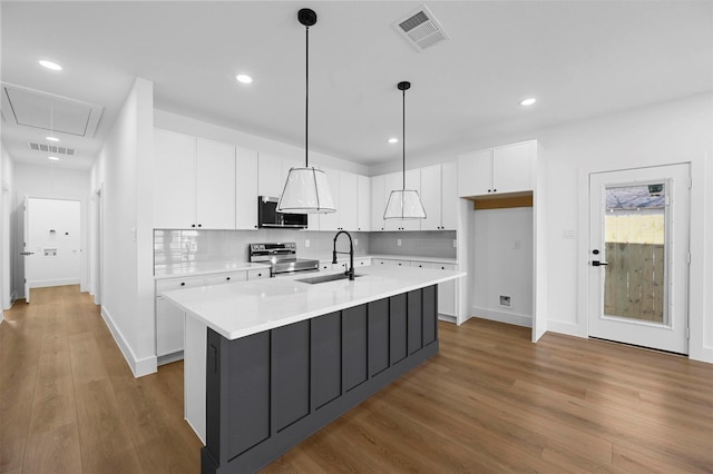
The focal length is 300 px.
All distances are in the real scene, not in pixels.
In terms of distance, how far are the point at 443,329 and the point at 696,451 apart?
2.50 metres

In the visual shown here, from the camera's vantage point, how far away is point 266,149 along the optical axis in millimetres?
4574

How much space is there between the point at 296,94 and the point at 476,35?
5.65ft

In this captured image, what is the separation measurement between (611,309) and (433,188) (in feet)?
8.93

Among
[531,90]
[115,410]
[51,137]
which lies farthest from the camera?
[51,137]

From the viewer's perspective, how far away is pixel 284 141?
15.4 feet

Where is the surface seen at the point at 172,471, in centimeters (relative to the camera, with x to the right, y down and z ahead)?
(-103, 131, 170)

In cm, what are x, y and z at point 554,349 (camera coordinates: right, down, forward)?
(223, 128, 343)

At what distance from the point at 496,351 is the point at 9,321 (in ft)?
22.0

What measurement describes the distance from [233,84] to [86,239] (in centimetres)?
642

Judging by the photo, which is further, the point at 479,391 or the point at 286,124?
the point at 286,124

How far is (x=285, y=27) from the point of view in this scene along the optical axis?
2.09 meters

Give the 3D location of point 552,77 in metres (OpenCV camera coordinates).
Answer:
(1.79, -1.46, 2.78)

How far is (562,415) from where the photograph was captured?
87.3 inches

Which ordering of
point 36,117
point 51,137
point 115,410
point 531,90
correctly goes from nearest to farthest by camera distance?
1. point 115,410
2. point 531,90
3. point 36,117
4. point 51,137

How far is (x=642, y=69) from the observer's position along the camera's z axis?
2645 mm

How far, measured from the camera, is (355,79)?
280cm

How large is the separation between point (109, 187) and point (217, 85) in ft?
7.89

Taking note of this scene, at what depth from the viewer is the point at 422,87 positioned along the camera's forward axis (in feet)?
9.70

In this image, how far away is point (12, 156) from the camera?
546 cm

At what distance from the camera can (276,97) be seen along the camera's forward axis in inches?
124

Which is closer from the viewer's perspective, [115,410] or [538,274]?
[115,410]

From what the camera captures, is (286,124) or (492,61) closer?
(492,61)
